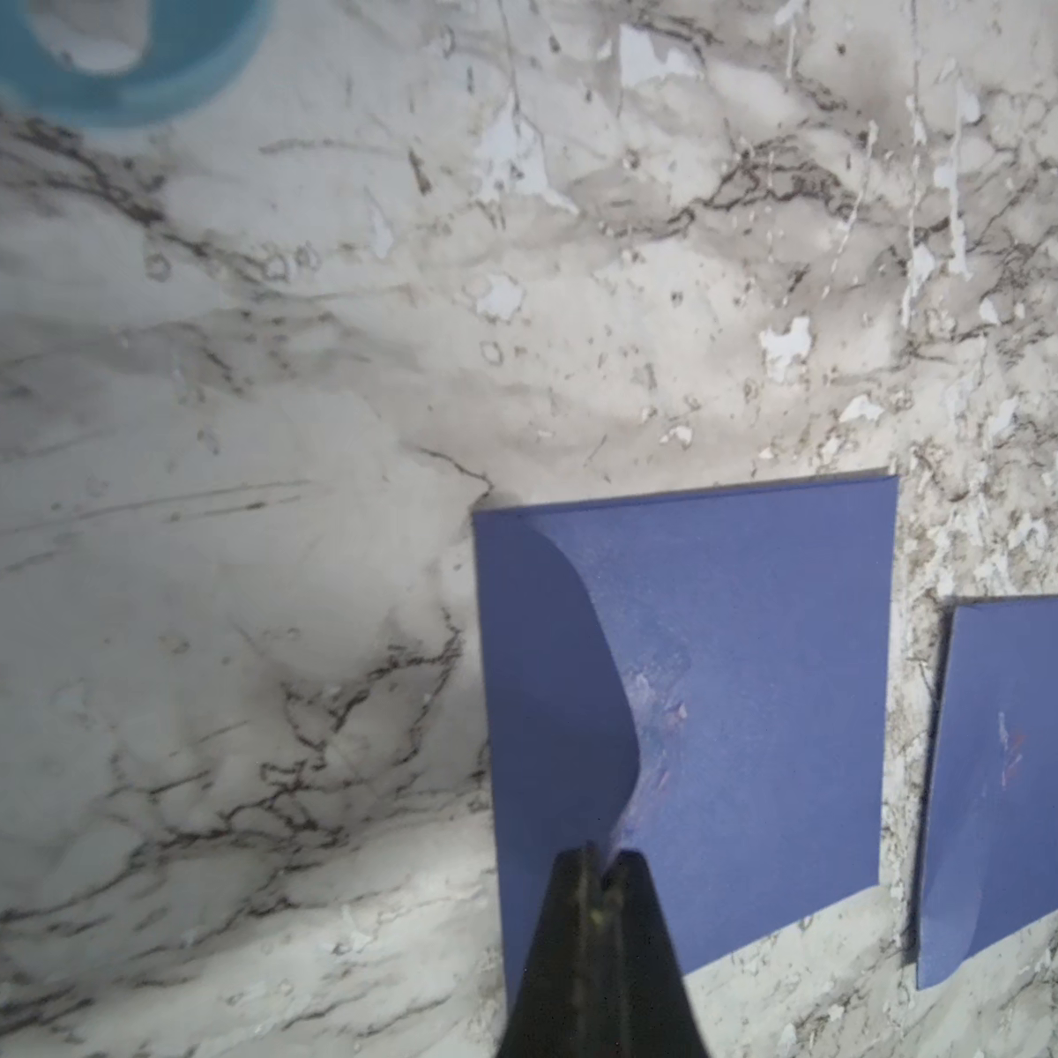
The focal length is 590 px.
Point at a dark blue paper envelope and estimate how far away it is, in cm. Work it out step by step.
Pixel: (688, 622)
Opposite edges: (684, 494), (717, 958)
Size in the image = √((717 − 684)² + (958 − 494)²) = 465 px
Physical size ≈ 10.9 cm
Distance = focal length × physical size ÷ size in the image = 590 × 10.9 ÷ 465 = 13.8 cm
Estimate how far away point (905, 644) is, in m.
0.165
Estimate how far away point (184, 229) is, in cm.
8.8
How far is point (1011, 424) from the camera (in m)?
0.173
